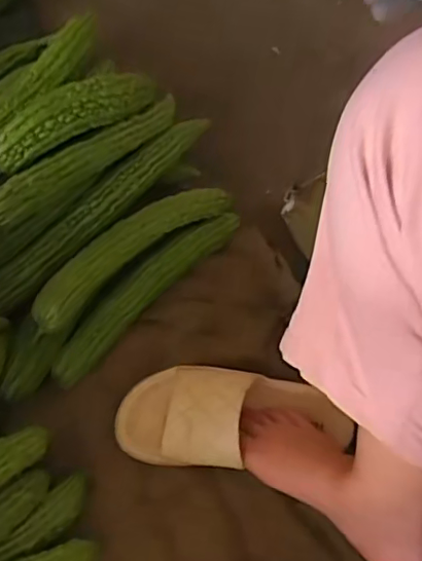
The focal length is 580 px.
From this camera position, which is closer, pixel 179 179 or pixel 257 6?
pixel 179 179

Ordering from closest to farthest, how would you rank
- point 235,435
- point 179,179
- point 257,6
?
point 235,435 → point 179,179 → point 257,6

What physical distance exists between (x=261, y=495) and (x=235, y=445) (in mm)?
84

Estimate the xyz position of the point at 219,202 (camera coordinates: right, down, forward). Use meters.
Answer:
(0.007, -0.086, 0.683)

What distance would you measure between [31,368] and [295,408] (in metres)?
0.288

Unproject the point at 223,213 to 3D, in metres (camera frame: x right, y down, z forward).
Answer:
(0.011, -0.075, 0.691)

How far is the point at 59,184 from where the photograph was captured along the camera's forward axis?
603 mm

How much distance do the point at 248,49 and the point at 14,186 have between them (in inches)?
17.39

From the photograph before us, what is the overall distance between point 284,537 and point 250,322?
245mm

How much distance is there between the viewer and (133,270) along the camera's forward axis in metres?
0.661

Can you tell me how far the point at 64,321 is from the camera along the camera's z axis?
592 millimetres

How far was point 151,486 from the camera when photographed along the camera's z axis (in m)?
0.596

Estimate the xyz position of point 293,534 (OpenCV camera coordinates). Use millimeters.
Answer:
(85, 267, 602)

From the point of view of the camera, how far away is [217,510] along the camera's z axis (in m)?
0.599

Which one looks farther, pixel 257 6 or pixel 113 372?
pixel 257 6

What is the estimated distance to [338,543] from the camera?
603 millimetres

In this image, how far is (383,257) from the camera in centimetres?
38.7

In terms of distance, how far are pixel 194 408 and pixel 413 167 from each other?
0.322 meters

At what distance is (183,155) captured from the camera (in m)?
0.702

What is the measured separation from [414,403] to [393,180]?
168 mm

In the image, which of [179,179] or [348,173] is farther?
[179,179]

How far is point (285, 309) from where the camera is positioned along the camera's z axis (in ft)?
2.245

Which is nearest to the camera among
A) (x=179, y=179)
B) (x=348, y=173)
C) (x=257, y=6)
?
(x=348, y=173)
